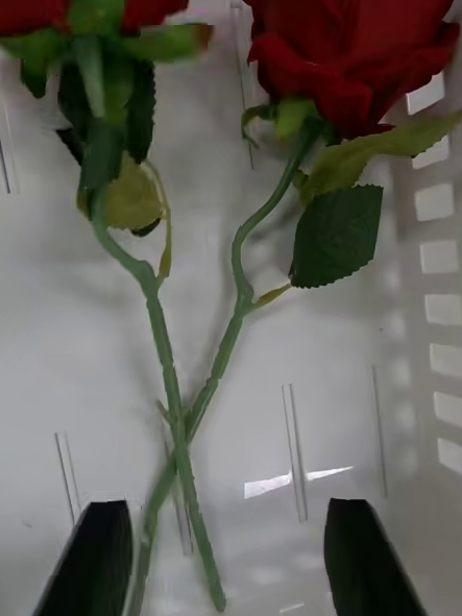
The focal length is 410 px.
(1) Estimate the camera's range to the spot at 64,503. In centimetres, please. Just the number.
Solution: 18.0
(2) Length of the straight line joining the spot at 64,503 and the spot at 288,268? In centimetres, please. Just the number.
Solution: 14.9
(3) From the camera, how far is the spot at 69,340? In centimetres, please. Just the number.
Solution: 17.6
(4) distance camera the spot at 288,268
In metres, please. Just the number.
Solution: 0.198
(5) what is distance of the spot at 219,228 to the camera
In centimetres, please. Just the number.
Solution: 18.9
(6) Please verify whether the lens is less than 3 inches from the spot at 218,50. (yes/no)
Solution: No.
